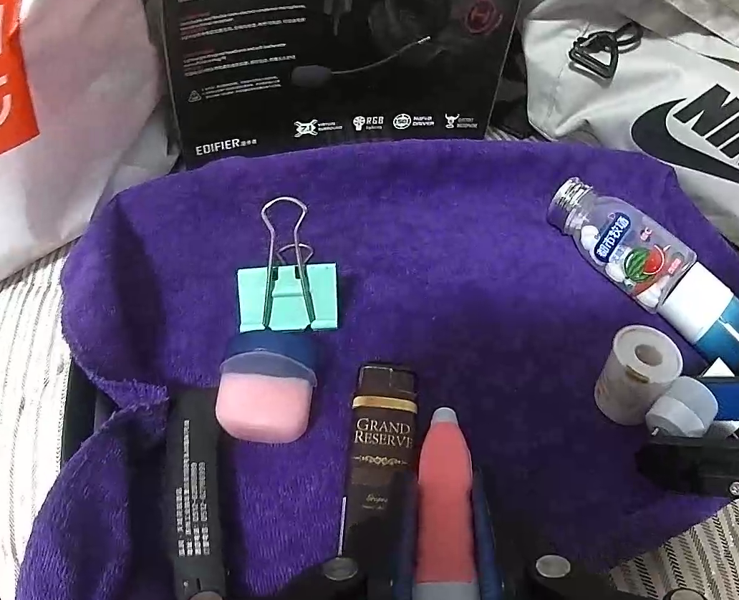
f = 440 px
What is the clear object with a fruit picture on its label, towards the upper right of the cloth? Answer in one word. Bottle
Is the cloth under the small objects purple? Yes, the cloth is purple.
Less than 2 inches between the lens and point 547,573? No
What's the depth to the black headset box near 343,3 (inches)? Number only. 8.2
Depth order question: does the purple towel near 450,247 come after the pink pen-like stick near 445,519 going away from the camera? Yes
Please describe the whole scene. Several small items, including a binder clip, a clear bottle and a dark Grand Reserve item, lie on a purple cloth. Behind them are a black Edifier box, a white bag with a red patch and a pale item with a Nike logo. Striped fabric shows around the edges, and parts of a gripper reach in from the bottom.
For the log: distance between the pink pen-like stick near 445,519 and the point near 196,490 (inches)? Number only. 3.2
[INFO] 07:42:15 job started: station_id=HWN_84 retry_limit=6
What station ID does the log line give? The log line gives the station ID as HWN_84.
